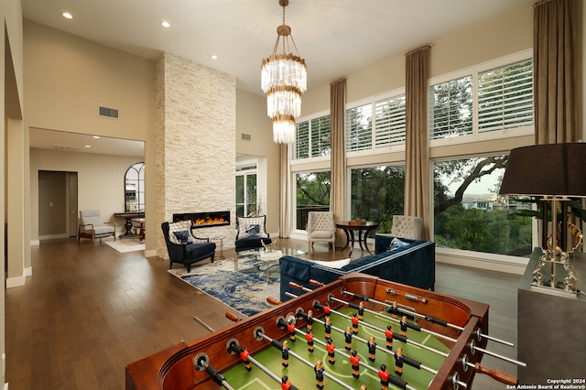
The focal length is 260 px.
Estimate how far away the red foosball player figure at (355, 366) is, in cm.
93.9
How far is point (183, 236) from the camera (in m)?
4.965
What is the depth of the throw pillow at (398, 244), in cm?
376.4
